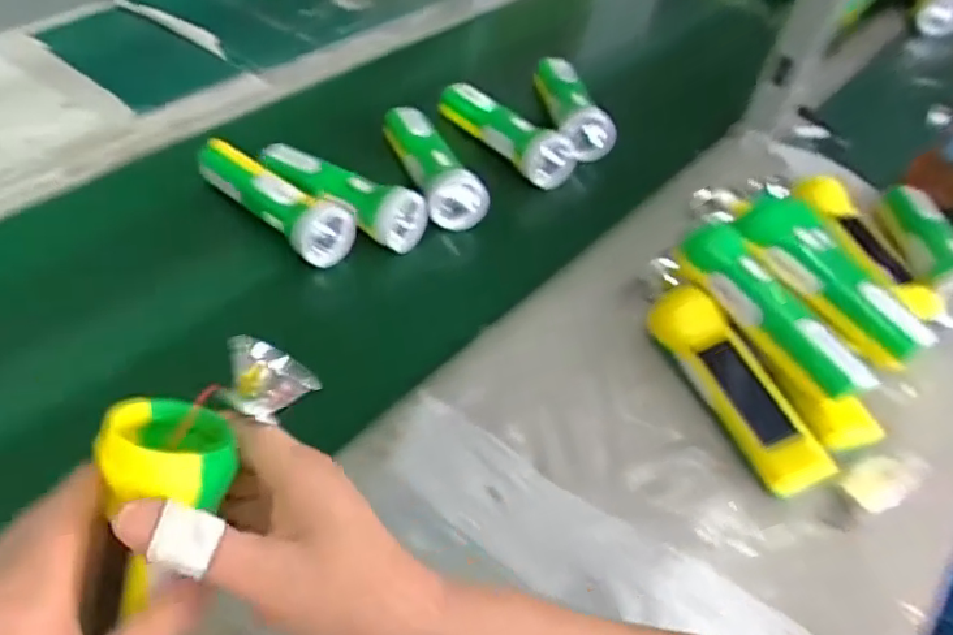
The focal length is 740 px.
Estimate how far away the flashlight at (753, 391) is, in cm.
54.0
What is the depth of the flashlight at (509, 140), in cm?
77.8
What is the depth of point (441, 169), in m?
0.705
